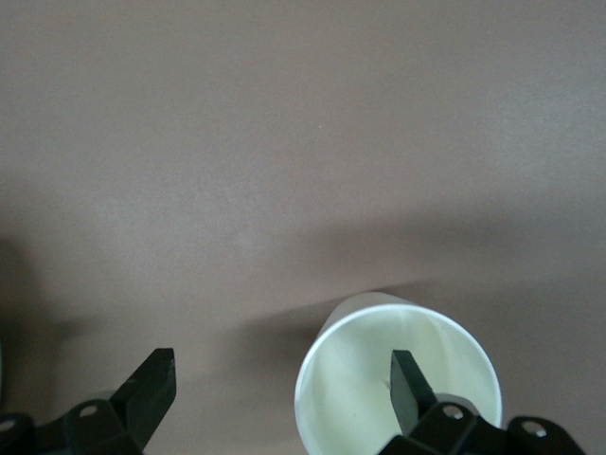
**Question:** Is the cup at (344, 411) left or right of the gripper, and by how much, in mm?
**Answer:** Right 30 mm.

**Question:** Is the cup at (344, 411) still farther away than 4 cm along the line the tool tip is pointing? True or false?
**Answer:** False.

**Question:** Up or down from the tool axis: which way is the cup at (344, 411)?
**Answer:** Down.

